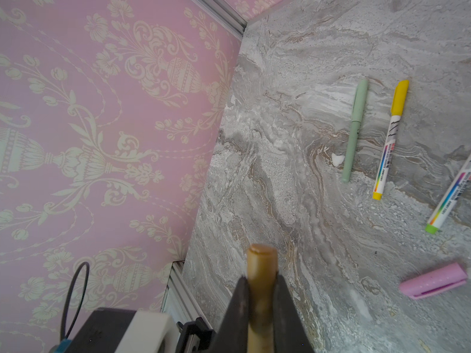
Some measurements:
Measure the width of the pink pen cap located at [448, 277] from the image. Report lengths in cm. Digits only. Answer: 2.1
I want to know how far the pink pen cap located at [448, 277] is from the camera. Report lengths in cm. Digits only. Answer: 18.8
